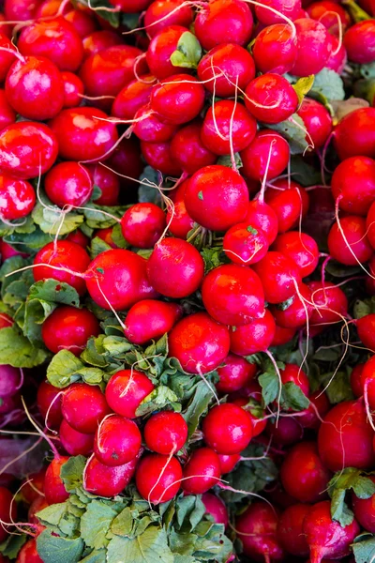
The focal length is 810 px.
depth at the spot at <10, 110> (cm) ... 46.2
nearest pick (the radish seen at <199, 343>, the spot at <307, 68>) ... radish seen at <199, 343>
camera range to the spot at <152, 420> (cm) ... 39.4
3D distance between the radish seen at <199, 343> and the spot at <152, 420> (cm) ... 4.4
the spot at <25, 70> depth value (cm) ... 44.8
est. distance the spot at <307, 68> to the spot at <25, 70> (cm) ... 15.9
